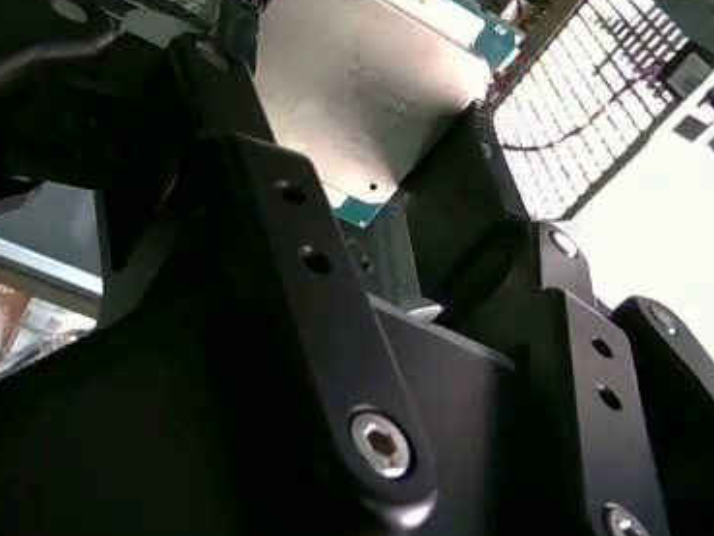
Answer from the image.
I want to know how far the point at (602, 31) is from the camera. Answer in a sentence.
The distance between the camera and the point at (602, 31) comes out to 11.8in.

From where this photo was taken, how far away is the point at (649, 504)? Tell me briefly.
Measured from the camera, the point at (649, 504) is 3.3in away.

farther from camera: the point at (447, 488) or the point at (297, 24)? Use a full sentence.
Between the point at (297, 24) and the point at (447, 488), the one that lies farther from the camera is the point at (297, 24).

How far is it from the point at (649, 504) over to the point at (78, 384)? Tell me briefly.
The point at (649, 504) and the point at (78, 384) are 2.3in apart.

Give me the range from the camera to the point at (134, 314). Tell me briefly.
The point at (134, 314) sits 3.1in from the camera.

what depth is the point at (78, 384) at
Tell me briefly.
The point at (78, 384) sits 2.6in from the camera.

Please tell me the depth of the point at (589, 457) as seen from the camera. Tell me briefly.
The point at (589, 457) lies at roughly 3.3in from the camera.

If you stretched a string from the point at (297, 24) straight to the point at (134, 314), how long would it be? Use a full sentence.
The point at (134, 314) lies at a distance from the point at (297, 24) of about 3.1in.

